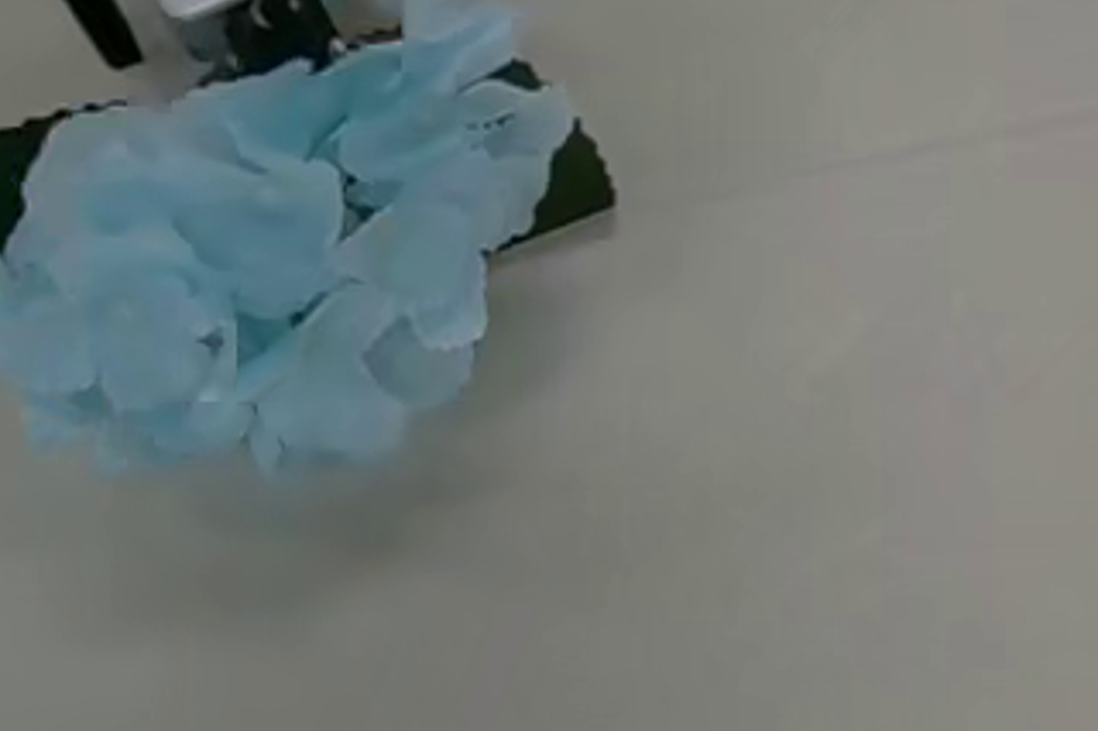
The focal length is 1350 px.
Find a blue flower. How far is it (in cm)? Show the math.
Pixel: (255, 252)
Endpoints: (1, 380), (561, 146)
Size in the image = √((561 − 1)² + (380 − 146)²) = 607 px
Physical size ≈ 13.5 cm
Depth = focal length × physical size ÷ size in the image = 1350 × 13.5 ÷ 607 = 30.0 cm
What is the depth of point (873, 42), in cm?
39.6
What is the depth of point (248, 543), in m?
0.361
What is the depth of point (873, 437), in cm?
35.9
